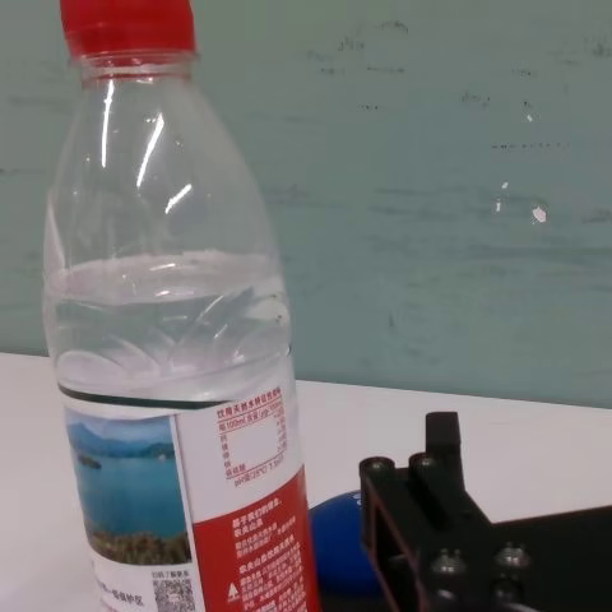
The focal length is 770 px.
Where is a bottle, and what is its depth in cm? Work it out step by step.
Pixel: (179, 381)
Edges: (43, 320), (285, 296)
Size in the image = sqrt((285 - 43)^2 + (320 - 296)^2) = 243 px
Real size ≈ 6.3 cm
Distance from the camera = focal length * real size / size in the image = 770 * 6.3 / 243 = 20.0 cm
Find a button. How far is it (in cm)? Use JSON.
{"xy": [341, 542], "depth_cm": 28.6}
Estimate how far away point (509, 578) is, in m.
0.105
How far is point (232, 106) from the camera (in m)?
0.535
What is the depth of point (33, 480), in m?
0.440
